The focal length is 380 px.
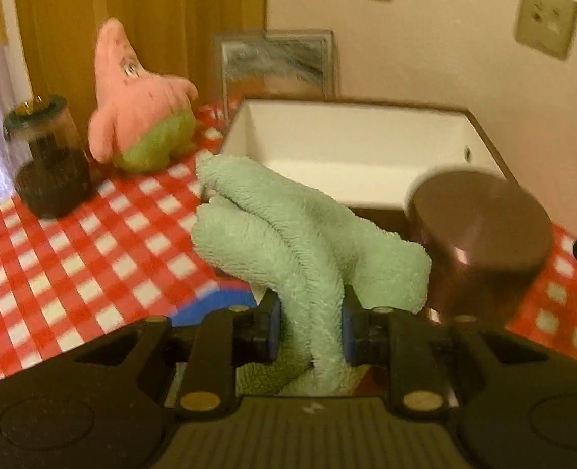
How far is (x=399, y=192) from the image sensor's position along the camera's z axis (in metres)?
0.54

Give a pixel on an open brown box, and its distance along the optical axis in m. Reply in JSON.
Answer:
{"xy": [358, 142], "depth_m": 0.563}

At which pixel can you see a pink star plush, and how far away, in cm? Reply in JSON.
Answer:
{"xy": [134, 106], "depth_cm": 50.1}

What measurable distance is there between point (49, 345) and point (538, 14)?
0.73 meters

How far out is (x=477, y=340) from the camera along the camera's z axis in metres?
0.08

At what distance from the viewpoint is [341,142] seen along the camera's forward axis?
0.56 m

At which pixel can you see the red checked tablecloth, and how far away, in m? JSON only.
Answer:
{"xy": [32, 279], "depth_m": 0.416}

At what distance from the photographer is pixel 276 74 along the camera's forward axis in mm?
632

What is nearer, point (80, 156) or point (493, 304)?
point (493, 304)

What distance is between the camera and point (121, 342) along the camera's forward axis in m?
0.08

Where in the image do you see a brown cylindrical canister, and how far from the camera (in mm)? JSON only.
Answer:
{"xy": [475, 244], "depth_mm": 203}

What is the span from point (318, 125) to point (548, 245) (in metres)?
0.41

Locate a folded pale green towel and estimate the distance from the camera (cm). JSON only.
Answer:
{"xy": [292, 228], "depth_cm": 13.3}

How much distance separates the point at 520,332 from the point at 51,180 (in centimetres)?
63.7

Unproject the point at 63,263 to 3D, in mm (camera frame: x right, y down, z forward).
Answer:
(-297, 44, 441)

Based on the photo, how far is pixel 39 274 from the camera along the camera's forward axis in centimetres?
42.3

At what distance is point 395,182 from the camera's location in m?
0.56

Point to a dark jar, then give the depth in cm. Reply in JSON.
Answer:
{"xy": [50, 162], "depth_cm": 47.2}

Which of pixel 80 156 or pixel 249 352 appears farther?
pixel 80 156

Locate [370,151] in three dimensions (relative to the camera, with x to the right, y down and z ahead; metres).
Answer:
(0.127, -0.128, 0.574)

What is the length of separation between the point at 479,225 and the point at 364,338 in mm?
155

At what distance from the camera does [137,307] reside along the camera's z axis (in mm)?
401
